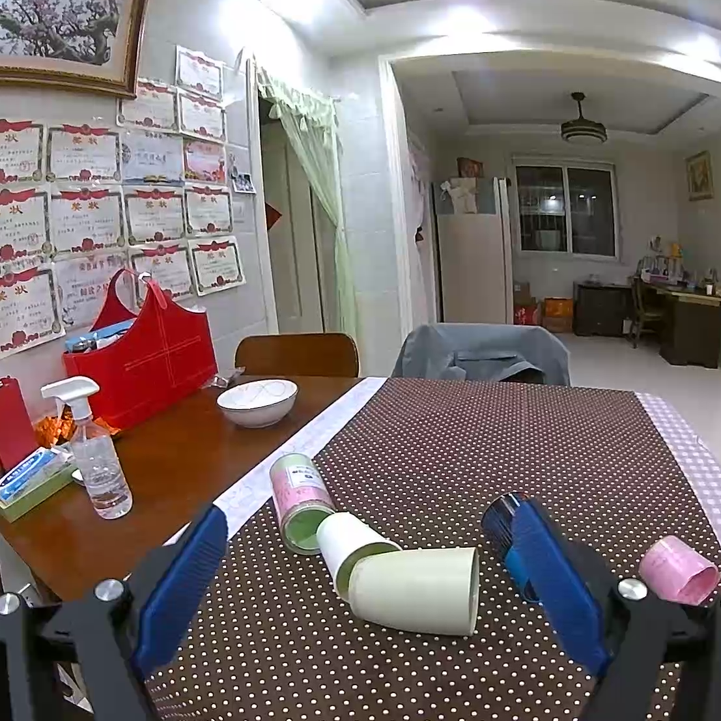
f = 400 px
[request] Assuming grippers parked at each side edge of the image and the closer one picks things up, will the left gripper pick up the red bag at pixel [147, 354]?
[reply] Yes
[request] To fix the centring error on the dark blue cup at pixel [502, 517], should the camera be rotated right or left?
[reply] Right
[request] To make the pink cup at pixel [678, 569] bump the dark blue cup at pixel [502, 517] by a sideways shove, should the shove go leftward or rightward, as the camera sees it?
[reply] Leftward
